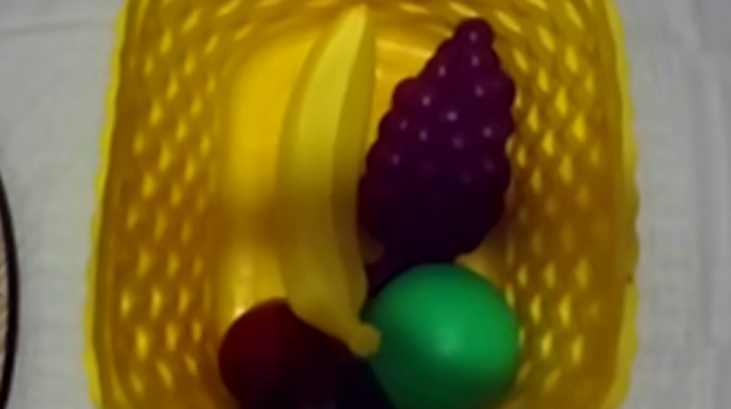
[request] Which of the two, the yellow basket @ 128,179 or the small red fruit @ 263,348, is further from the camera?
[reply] The small red fruit
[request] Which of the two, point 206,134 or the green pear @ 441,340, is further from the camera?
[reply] Point 206,134
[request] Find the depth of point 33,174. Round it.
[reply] Around 30 cm
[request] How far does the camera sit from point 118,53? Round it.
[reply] Around 19 cm
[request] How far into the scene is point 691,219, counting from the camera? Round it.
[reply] Around 31 cm
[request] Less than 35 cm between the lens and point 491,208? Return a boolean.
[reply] True
